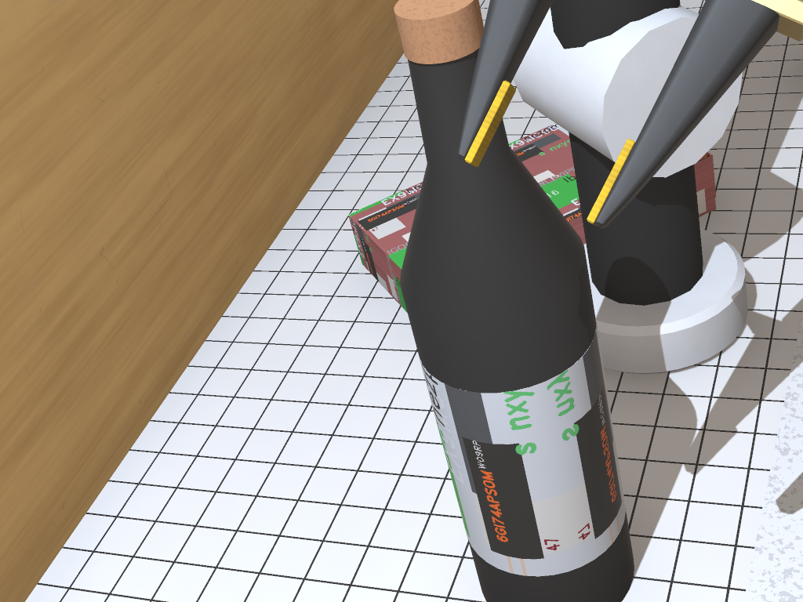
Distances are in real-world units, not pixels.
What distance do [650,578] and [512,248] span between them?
0.21 m

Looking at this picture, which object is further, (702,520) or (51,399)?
(51,399)

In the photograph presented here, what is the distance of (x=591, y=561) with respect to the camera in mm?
559

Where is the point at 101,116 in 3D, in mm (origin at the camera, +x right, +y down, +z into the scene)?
(-174, -107, 722)

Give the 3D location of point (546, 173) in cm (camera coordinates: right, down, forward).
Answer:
(9.6, -8.5, 82.9)

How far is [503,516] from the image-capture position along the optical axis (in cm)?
54.1

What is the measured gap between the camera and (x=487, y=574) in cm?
58.0

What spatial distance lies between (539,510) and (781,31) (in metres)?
0.24

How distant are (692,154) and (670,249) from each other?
65 mm

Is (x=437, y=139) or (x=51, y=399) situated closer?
(x=437, y=139)

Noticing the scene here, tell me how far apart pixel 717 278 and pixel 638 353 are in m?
0.07

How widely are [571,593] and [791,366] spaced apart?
0.21 metres

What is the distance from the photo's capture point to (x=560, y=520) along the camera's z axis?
0.54m

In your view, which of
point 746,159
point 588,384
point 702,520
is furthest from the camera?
point 746,159

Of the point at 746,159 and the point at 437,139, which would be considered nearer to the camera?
the point at 437,139

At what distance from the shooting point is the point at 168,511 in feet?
2.32

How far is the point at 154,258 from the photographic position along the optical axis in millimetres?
776

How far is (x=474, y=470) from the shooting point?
0.53 metres

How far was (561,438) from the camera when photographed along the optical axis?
1.685 ft

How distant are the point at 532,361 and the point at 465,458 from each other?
0.214 feet

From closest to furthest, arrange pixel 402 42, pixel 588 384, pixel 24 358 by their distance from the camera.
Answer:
pixel 402 42, pixel 588 384, pixel 24 358

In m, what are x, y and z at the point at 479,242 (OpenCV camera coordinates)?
(0.029, -0.022, 0.468)

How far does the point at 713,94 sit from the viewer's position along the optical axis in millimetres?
357
